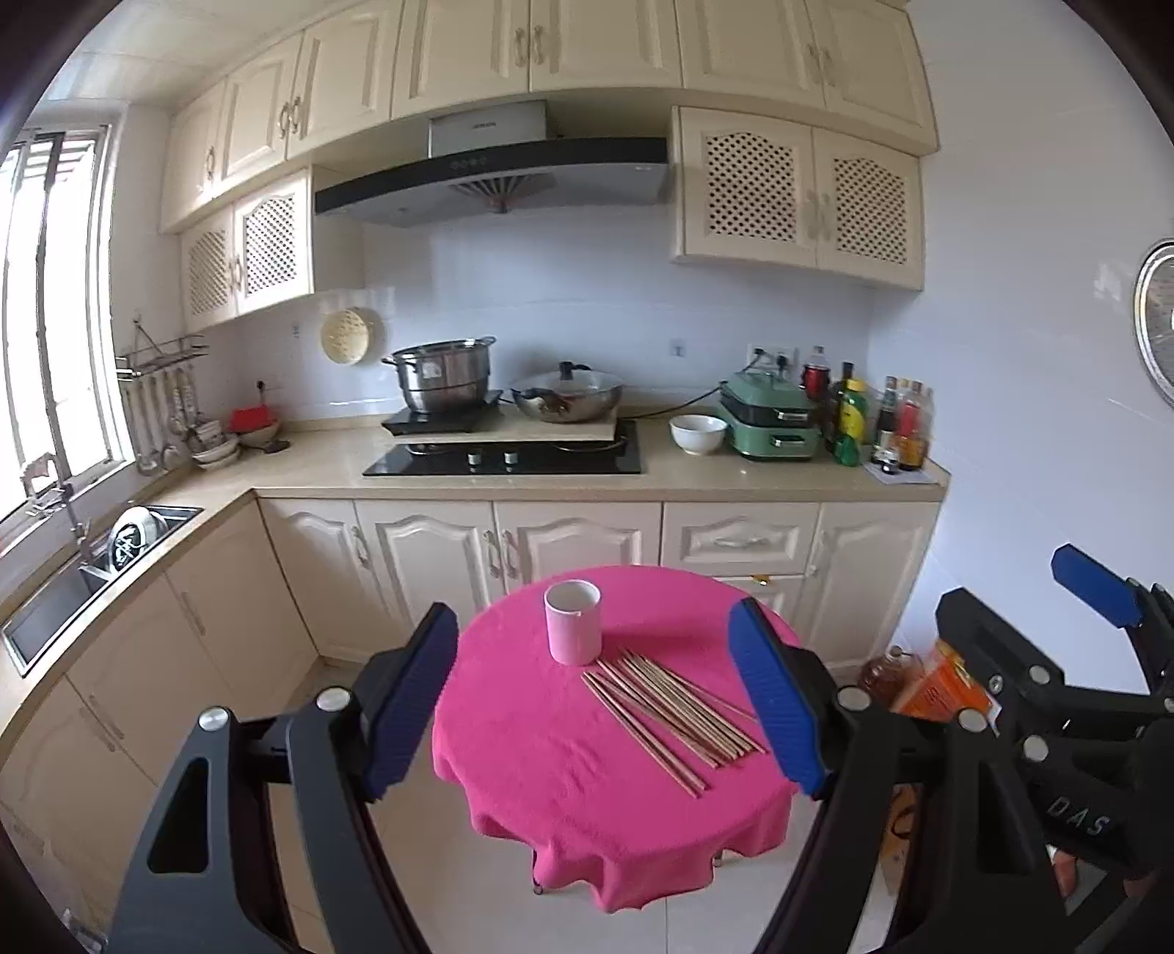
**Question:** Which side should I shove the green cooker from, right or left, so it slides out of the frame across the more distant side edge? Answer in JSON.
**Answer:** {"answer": "right"}

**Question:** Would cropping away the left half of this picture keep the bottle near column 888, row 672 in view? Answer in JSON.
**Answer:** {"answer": "yes"}

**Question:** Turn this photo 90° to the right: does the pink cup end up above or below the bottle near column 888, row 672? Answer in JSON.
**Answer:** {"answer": "above"}

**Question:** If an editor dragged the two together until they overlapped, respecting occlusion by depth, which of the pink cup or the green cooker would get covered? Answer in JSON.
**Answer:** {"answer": "the green cooker"}

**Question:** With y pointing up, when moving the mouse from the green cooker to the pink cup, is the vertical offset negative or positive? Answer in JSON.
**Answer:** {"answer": "negative"}

